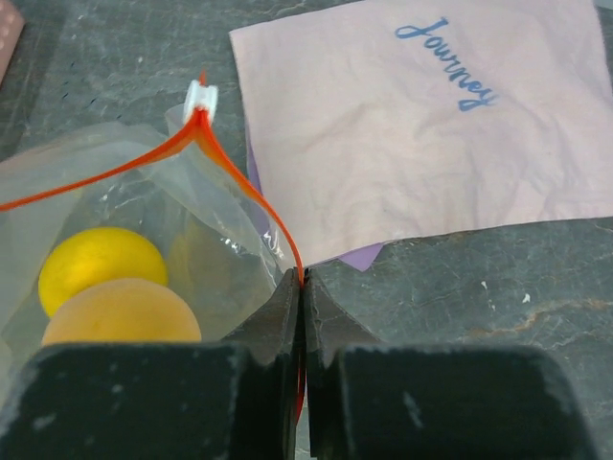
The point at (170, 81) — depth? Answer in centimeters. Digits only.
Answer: 38.8
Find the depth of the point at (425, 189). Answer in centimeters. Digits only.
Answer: 38.0
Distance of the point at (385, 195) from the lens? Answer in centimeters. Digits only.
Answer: 37.6
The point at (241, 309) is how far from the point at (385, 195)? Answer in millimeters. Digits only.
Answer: 178
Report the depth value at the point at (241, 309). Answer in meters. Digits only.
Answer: 0.341
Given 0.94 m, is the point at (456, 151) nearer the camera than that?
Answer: yes
